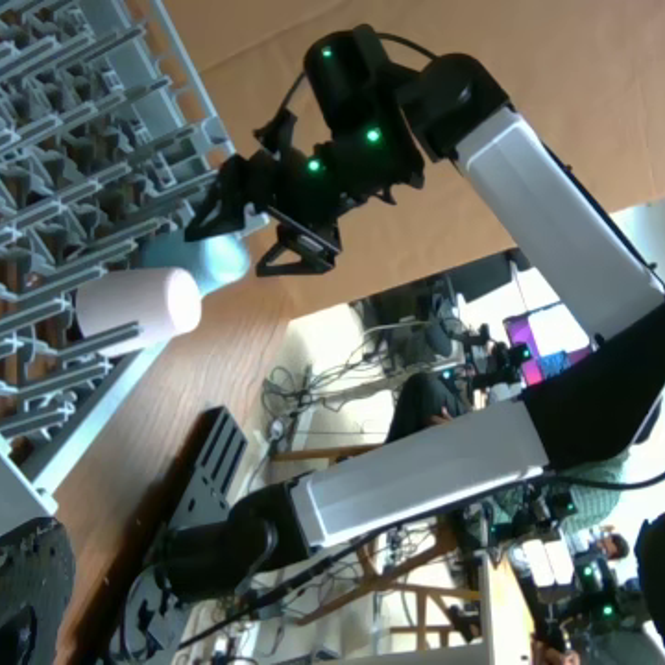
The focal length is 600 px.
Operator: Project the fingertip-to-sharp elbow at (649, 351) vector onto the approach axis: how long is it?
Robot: The sharp elbow at (649, 351) lies ahead of the gripper tips, along the gripper axis, by 27.3 centimetres.
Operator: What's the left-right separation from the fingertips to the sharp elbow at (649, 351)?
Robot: The left-right offset of the sharp elbow at (649, 351) with respect to the end effector is 19.0 centimetres right.
